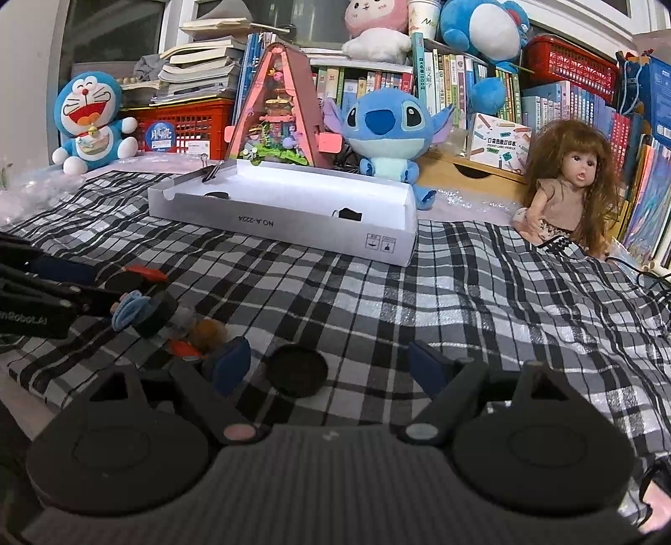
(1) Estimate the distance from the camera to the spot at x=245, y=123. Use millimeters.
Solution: That's 477 mm.
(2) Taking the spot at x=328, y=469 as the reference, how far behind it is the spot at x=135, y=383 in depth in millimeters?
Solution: By about 21 mm.
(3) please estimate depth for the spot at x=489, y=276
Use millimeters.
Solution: The depth is 273 mm.
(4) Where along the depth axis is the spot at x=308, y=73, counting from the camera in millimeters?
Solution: Somewhere near 476 mm.
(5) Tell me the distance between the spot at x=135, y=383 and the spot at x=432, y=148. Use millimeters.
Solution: roughly 570 mm
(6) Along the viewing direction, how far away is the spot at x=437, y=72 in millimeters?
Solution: Close to 505 mm.
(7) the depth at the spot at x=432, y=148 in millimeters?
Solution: Roughly 523 mm.
